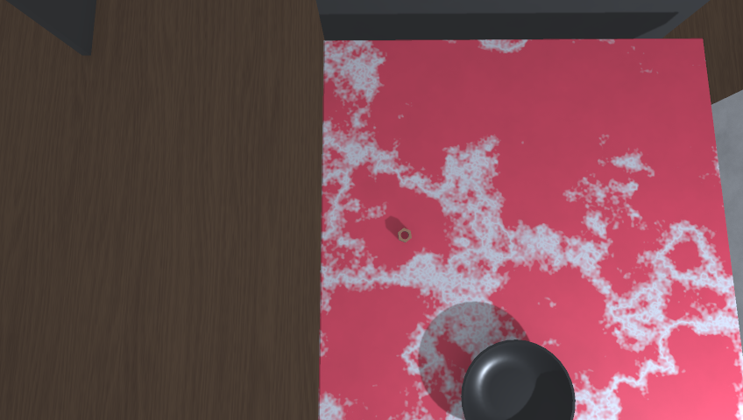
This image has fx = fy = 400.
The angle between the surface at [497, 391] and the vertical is 90 deg.
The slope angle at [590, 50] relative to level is 0 deg.
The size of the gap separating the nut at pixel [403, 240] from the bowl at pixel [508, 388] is 15.5 centimeters.
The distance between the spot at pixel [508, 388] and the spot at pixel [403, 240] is 21.7 centimeters.
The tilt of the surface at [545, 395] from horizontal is 20 deg.
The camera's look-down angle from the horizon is 82 deg.
